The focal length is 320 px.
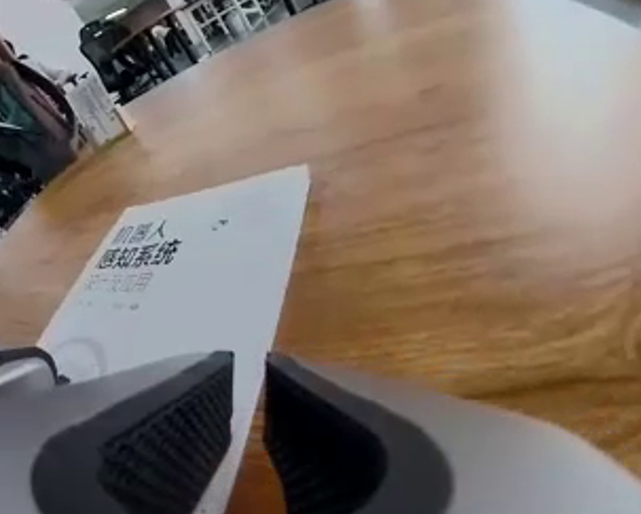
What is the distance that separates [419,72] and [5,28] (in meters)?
4.818

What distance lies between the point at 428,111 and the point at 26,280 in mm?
448

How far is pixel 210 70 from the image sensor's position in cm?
57.8

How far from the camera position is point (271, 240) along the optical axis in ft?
0.608

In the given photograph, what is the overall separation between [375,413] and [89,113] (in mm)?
706

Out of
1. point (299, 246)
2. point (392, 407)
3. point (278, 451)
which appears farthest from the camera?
point (299, 246)

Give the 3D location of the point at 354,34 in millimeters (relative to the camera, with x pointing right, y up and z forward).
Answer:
(59, 294, 373)

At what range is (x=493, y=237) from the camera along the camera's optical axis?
0.139 metres

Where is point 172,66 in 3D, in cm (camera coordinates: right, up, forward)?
(-169.1, 224.7, 305.6)

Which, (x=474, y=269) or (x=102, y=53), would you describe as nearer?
(x=474, y=269)

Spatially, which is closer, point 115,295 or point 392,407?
point 392,407

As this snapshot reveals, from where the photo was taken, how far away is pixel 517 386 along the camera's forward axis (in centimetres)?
10.3

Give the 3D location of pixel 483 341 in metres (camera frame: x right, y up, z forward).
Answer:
(0.060, -0.032, 0.117)

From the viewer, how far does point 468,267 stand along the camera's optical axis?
0.446 feet

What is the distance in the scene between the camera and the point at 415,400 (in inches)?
3.30

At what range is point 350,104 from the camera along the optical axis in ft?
0.838

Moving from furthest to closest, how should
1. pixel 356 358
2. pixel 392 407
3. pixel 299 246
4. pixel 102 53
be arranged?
pixel 102 53 → pixel 299 246 → pixel 356 358 → pixel 392 407

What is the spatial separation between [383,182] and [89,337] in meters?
0.212

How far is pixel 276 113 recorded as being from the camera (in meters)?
0.299

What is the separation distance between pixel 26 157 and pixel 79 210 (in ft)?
2.078

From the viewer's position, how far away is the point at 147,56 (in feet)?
9.387

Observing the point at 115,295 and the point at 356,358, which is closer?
the point at 356,358

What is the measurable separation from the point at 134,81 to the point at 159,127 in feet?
11.918
